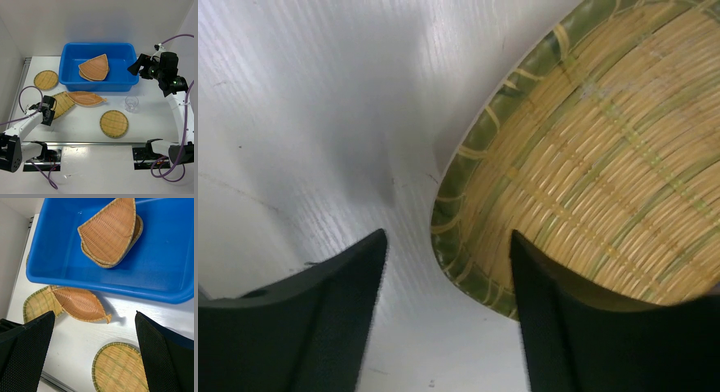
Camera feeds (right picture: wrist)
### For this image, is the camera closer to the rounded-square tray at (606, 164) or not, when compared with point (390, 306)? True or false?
true

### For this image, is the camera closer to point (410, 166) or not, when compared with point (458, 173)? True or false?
false

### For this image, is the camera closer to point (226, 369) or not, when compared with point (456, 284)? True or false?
true

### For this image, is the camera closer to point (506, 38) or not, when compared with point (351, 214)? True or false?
true

